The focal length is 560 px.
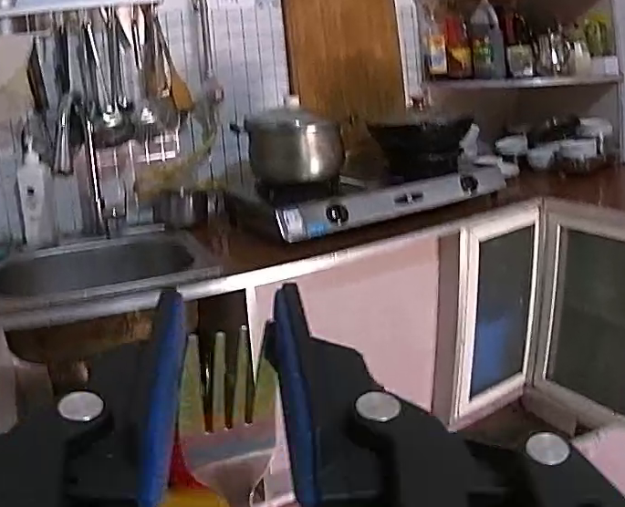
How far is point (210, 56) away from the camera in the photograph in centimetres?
152.6

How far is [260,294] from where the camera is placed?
116.6 cm

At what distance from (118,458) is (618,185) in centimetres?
178.1

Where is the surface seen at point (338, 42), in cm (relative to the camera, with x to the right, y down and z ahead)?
(9.8, -67.8, 173.4)

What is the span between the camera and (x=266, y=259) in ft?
3.964

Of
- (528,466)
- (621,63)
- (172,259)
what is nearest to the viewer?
(528,466)

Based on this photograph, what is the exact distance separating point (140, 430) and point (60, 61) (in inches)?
58.33

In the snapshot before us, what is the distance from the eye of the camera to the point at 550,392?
163.7cm

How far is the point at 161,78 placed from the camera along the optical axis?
1447 millimetres

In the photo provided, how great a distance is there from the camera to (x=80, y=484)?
0.216 ft

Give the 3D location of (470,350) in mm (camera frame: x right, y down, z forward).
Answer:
(450, 284, 1547)

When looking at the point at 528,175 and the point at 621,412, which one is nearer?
the point at 621,412

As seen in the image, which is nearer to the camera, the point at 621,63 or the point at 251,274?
the point at 251,274

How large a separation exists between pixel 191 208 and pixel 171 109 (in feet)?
0.911

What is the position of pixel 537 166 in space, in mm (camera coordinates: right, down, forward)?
(797, -274, 1848)

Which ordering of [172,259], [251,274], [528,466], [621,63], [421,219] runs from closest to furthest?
1. [528,466]
2. [251,274]
3. [172,259]
4. [421,219]
5. [621,63]

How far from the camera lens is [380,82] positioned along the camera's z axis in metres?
1.840

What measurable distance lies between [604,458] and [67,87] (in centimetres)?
140.1

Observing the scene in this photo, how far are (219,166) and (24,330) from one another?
0.786 m

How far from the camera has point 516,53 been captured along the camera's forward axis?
1795 millimetres

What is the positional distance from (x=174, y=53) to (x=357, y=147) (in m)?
0.605

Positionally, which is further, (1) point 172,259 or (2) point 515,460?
(1) point 172,259

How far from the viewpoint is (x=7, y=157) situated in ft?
4.451
